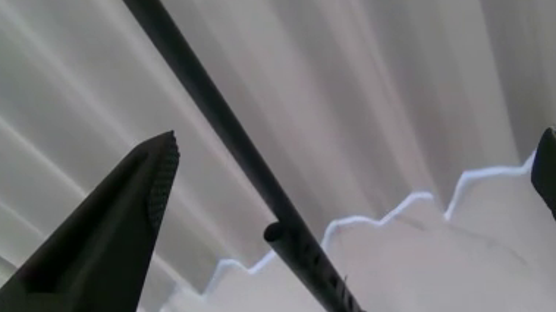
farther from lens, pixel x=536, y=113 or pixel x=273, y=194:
pixel x=536, y=113
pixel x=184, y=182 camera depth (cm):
121.2
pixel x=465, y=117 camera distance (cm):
114.4
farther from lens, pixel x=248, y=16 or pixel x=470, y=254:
pixel x=470, y=254
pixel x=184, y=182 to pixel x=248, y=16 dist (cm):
45.8
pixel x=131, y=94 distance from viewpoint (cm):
105.4
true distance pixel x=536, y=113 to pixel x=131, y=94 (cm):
96.8
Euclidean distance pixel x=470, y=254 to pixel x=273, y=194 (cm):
86.1
